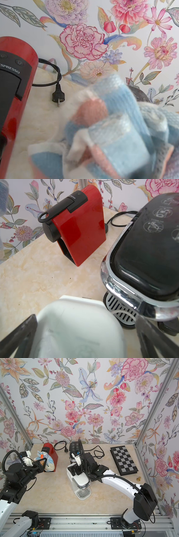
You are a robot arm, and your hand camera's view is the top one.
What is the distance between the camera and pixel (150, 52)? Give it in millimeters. Depth: 581 millimeters.
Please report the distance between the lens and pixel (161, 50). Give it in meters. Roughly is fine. Depth: 0.57 meters.
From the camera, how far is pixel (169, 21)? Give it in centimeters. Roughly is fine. 50 centimeters or so.
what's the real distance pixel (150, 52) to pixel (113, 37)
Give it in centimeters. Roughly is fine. Somewhere around 16 centimeters.
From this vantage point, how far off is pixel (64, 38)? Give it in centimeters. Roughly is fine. Roughly 57 centimeters from the viewpoint.
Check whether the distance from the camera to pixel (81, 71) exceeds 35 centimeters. yes
